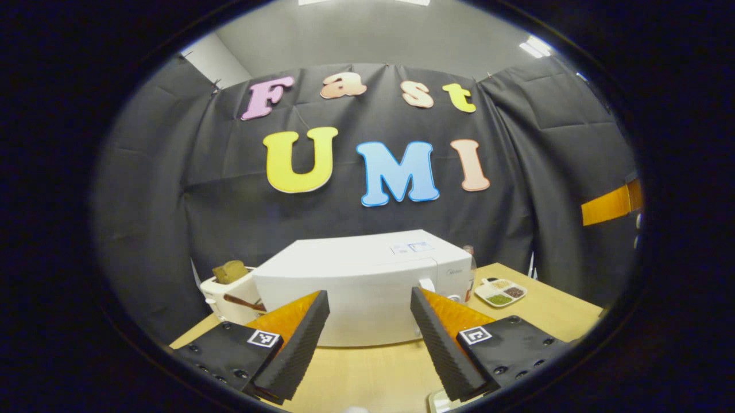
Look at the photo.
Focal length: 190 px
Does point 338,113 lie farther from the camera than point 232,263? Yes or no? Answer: Yes.
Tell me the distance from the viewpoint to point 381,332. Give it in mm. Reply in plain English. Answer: Roughly 309 mm from the viewpoint.
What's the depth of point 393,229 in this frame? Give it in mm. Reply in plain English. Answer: It's about 783 mm away.
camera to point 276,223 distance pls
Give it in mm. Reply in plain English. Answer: 713 mm or so.
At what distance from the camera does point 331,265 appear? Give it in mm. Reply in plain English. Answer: Approximately 342 mm.
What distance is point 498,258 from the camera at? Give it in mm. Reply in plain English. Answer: It's about 783 mm away.
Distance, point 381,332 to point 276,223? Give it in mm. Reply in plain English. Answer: Somewhere around 624 mm.
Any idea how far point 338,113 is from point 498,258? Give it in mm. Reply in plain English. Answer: My estimate is 1195 mm.
